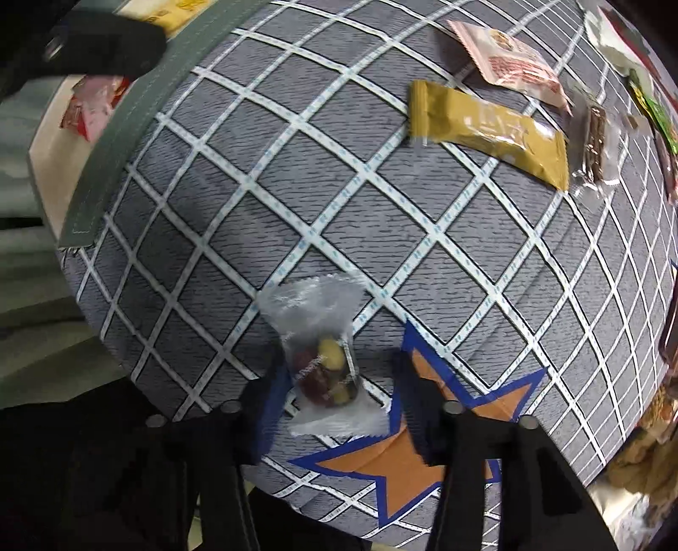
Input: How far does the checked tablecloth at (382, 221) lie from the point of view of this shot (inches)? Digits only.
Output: 4.6
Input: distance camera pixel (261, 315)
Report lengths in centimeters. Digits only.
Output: 12.5
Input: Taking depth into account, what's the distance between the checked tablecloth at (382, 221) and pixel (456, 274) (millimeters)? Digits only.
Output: 45
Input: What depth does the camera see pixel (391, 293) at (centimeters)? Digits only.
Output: 12.1
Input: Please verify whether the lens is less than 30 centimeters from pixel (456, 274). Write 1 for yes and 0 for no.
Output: 1
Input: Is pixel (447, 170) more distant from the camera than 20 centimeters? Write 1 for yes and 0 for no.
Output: 0
